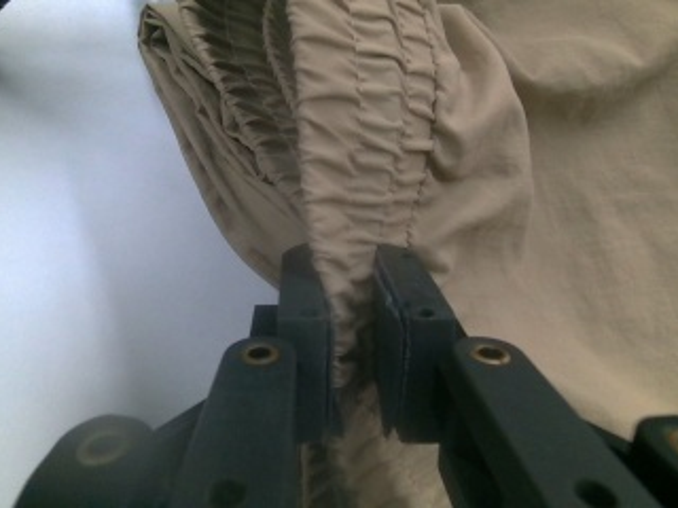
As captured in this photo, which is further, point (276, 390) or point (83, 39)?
point (83, 39)

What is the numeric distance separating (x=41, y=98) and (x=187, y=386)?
188 mm

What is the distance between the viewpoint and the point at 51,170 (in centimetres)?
22.0

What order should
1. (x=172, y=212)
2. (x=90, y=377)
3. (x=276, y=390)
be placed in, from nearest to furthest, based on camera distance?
(x=276, y=390) < (x=90, y=377) < (x=172, y=212)

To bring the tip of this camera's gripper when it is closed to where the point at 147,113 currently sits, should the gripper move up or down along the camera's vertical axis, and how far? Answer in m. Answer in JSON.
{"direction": "up", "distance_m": 0.089}

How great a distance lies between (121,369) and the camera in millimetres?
176

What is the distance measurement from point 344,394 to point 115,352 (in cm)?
12.5

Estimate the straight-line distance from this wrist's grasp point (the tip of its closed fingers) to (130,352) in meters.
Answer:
0.114

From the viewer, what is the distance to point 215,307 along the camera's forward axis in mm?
202

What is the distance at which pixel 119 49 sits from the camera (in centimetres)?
28.6

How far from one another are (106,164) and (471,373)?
22.5 centimetres

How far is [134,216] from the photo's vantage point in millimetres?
217

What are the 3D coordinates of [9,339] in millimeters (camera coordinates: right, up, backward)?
(-129, -34, -169)

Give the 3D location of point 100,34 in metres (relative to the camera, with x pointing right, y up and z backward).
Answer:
(-0.156, 0.144, -0.289)

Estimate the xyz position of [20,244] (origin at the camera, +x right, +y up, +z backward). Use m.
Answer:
(-0.141, 0.004, -0.193)

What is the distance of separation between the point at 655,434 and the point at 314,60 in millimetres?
82

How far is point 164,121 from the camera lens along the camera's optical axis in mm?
259

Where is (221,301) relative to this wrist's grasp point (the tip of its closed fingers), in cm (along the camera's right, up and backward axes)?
(-5.4, -1.5, -9.2)

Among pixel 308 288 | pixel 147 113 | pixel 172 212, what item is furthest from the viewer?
pixel 147 113

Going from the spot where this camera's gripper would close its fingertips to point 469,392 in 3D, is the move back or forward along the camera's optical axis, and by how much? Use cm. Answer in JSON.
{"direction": "back", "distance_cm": 4.8}

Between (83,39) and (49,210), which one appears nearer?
(49,210)

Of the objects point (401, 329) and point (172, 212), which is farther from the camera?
point (172, 212)

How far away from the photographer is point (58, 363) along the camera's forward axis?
17.0 cm

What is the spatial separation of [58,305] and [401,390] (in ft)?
0.541

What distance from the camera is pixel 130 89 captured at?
0.267 metres

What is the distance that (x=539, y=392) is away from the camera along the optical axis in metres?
0.063
